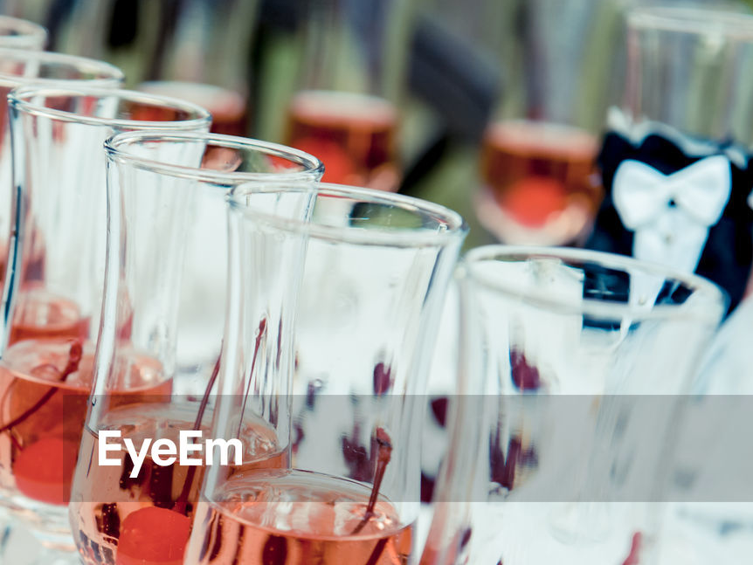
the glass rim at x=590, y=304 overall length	6.0 cm.
